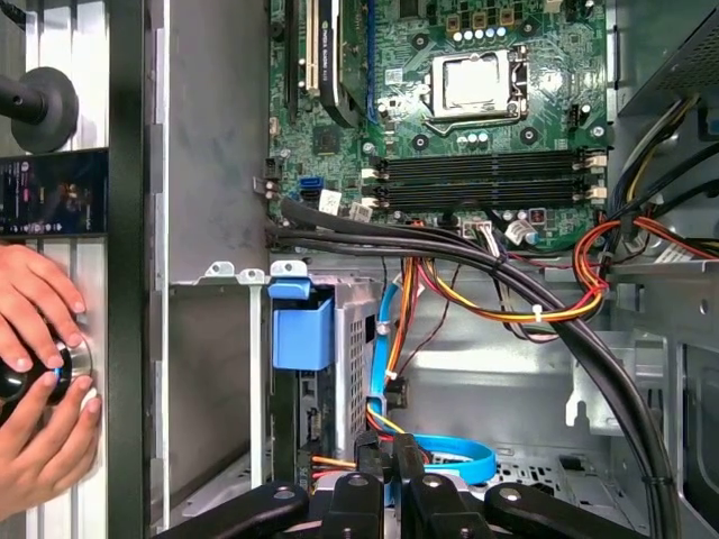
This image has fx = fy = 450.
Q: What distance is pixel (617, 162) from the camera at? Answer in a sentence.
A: Along the camera's viewing axis, pixel (617, 162) is 11.9 inches out.
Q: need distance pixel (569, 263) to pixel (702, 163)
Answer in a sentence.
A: The direct distance between pixel (569, 263) and pixel (702, 163) works out to 4.2 inches.
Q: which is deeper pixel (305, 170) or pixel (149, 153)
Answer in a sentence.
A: For pixel (305, 170) versus pixel (149, 153), the deeper object is pixel (305, 170).
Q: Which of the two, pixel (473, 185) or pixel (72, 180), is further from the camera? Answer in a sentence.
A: Of pixel (473, 185) and pixel (72, 180), the one with the larger depth is pixel (72, 180).
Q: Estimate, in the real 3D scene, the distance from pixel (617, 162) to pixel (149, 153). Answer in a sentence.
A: As the crow flies, pixel (617, 162) to pixel (149, 153) is 11.5 inches.
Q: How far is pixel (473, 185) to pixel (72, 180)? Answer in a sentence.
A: In the real scene, pixel (473, 185) and pixel (72, 180) are separated by 14.2 inches, point to point.
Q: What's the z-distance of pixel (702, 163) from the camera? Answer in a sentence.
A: Relative to the camera, pixel (702, 163) sits at a depth of 11.4 inches.
